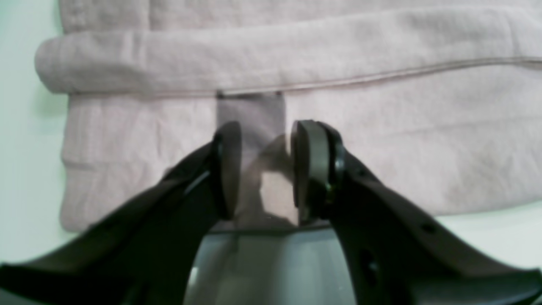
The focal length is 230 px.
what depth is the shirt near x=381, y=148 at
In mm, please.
That's 127 millimetres.
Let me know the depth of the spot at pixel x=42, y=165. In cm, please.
It's about 14.0 centimetres away.
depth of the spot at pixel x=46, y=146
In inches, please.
5.5 inches, roughly.
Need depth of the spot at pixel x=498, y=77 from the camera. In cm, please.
Around 13.2 centimetres.
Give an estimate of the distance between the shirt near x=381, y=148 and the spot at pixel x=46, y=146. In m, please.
About 0.201 metres apart.
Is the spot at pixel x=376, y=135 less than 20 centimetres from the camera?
yes
